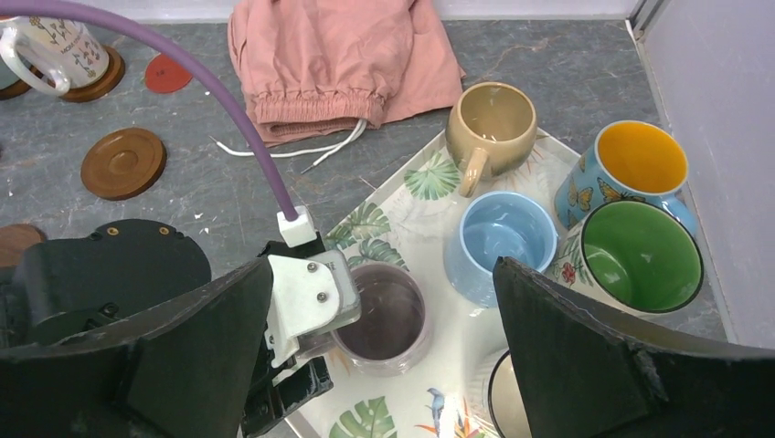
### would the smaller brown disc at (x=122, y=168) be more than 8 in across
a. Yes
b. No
b

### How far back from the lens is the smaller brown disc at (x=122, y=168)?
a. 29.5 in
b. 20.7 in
b

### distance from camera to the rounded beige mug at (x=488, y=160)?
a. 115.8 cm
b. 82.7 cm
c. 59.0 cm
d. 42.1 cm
d

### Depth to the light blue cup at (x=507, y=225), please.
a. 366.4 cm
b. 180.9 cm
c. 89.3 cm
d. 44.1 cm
d

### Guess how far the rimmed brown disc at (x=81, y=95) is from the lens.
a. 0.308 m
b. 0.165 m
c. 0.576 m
c

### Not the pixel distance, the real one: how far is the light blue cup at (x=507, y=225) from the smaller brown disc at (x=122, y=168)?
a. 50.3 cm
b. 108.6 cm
a

